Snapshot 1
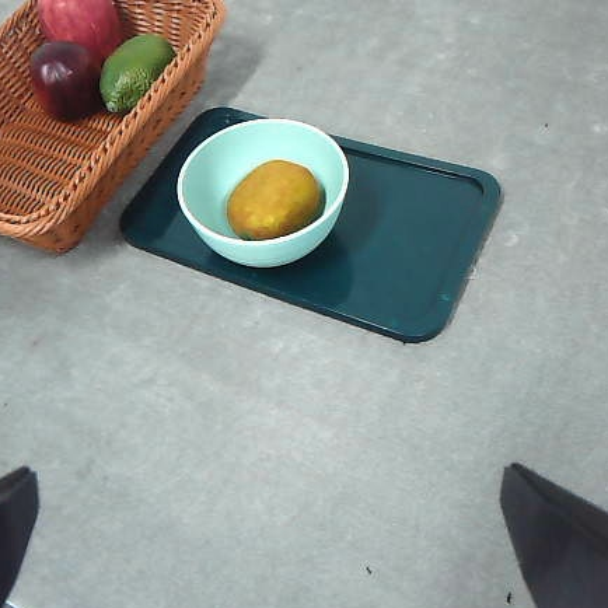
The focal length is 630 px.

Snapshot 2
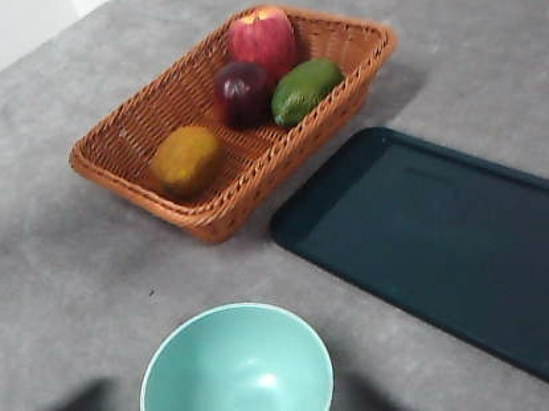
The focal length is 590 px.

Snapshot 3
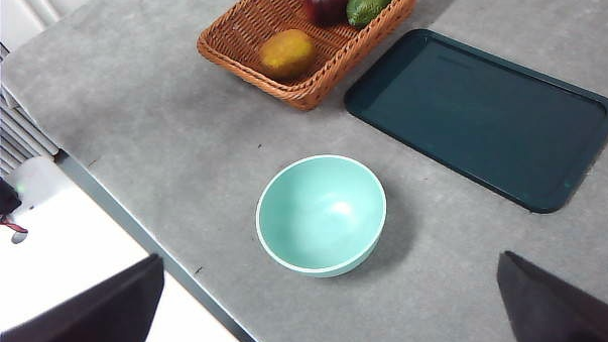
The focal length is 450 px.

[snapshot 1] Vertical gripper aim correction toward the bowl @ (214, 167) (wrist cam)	Up.
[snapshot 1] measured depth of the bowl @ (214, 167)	18.4 inches.
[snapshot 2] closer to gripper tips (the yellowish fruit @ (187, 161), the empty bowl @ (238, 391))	The empty bowl.
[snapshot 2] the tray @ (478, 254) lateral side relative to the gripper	Right.
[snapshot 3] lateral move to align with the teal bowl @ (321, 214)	Left by 0.4 inches.
